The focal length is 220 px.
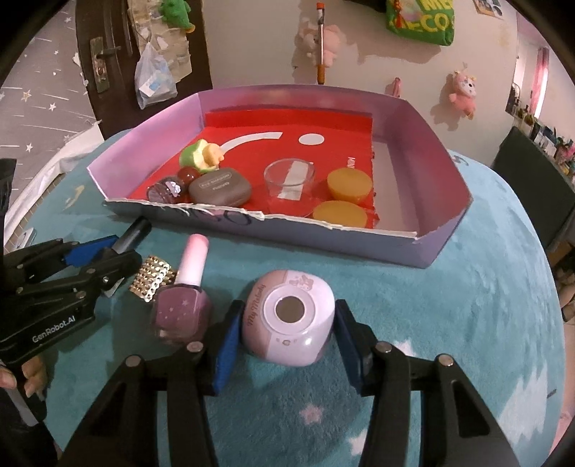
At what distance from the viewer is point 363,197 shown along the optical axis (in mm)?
162

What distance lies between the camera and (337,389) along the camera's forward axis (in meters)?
0.099

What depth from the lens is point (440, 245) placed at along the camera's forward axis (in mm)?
116

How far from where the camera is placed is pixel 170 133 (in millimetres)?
246

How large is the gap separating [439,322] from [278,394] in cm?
11.0

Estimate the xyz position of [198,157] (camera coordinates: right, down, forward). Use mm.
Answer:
(-90, -91, 194)

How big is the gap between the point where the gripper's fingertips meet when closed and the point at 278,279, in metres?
0.029

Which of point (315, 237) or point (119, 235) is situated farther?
point (119, 235)

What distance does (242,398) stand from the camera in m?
0.097

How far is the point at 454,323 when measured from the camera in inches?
4.40

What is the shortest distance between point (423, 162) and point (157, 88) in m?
0.970

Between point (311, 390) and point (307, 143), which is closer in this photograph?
point (311, 390)

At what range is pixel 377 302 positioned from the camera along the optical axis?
0.128 m

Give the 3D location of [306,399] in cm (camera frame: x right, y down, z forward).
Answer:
(1.0, 7.9, 9.6)

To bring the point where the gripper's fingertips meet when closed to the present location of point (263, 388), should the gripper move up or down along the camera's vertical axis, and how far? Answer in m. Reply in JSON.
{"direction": "down", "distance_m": 0.038}

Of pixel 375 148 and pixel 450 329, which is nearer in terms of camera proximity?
pixel 450 329

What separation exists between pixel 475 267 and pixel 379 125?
220 millimetres

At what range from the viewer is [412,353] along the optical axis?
0.105 meters

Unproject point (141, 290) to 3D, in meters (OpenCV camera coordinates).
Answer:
(-0.092, 0.026, 0.115)

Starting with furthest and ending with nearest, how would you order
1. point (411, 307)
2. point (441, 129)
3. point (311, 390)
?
point (441, 129) > point (411, 307) > point (311, 390)

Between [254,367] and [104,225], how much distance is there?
0.746 feet

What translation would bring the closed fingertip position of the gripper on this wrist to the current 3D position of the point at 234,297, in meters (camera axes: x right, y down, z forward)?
(-0.035, -0.006, 0.006)

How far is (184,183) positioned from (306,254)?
0.126 m

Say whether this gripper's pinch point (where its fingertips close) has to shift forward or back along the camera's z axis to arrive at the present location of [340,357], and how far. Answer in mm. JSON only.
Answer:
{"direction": "back", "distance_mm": 20}

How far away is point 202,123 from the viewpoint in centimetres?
29.8

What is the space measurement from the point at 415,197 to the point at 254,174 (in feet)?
0.531

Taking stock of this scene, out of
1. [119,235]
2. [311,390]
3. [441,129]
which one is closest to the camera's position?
[311,390]
